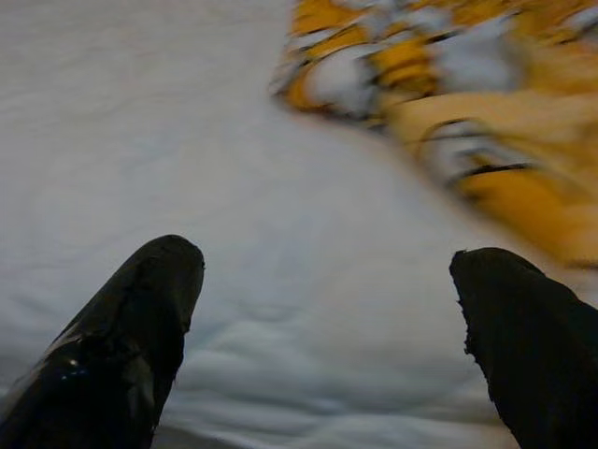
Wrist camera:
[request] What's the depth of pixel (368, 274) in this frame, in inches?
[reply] 10.8 in
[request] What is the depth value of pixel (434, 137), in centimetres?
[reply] 31.4 cm
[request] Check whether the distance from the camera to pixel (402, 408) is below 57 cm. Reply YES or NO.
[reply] YES
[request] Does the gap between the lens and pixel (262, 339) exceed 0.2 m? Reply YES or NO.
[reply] YES
